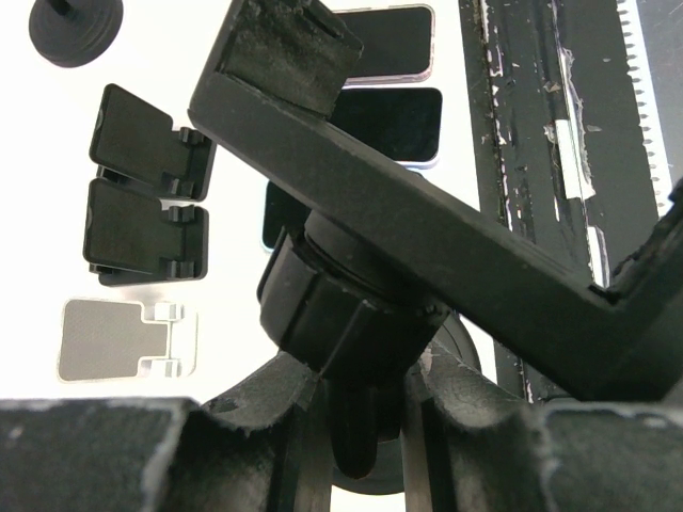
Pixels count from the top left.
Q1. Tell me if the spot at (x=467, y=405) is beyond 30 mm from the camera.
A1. Yes.

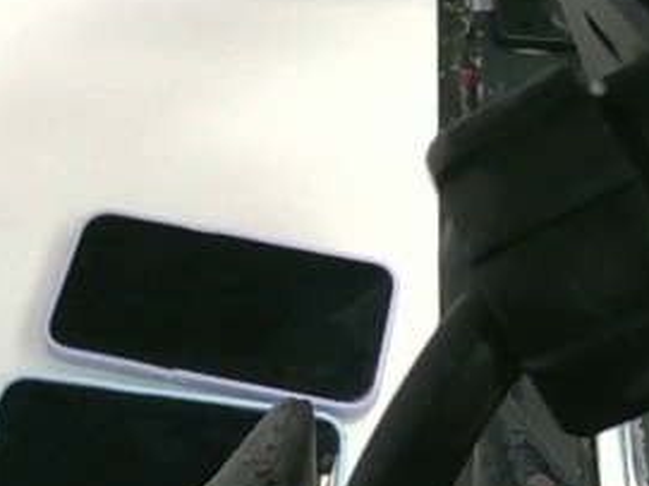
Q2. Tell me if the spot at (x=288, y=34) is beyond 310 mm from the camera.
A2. Yes.

